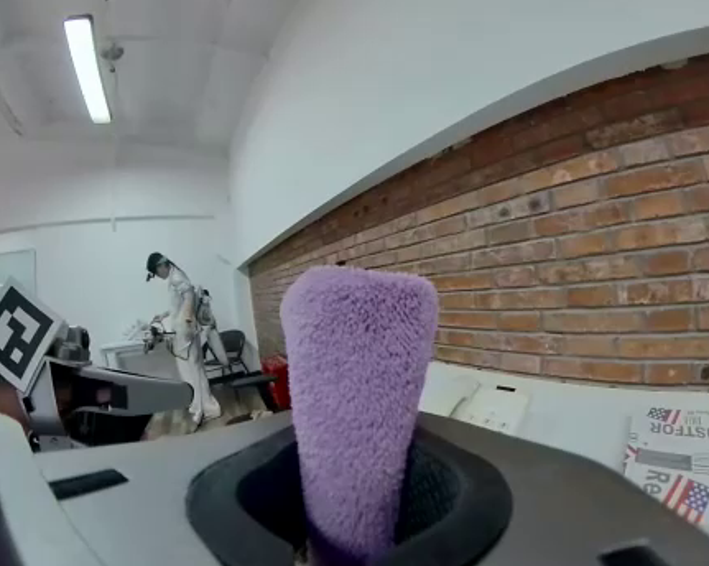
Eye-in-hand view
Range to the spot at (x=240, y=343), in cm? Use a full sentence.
The spot at (x=240, y=343) has a depth from the camera of 274 centimetres.

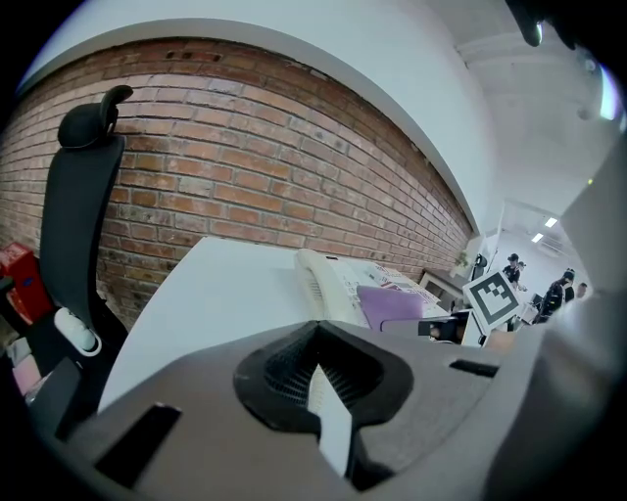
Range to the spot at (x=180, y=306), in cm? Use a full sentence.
The spot at (x=180, y=306) has a depth from the camera of 17 centimetres.

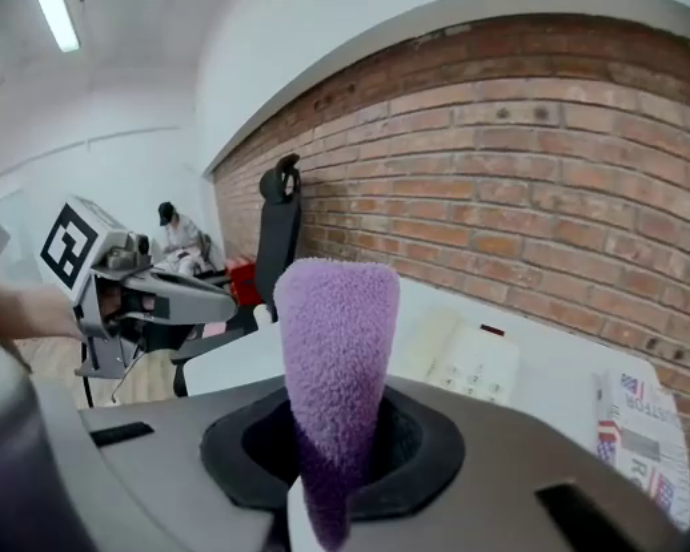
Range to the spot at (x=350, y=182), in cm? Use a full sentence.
The spot at (x=350, y=182) has a depth from the camera of 67 centimetres.

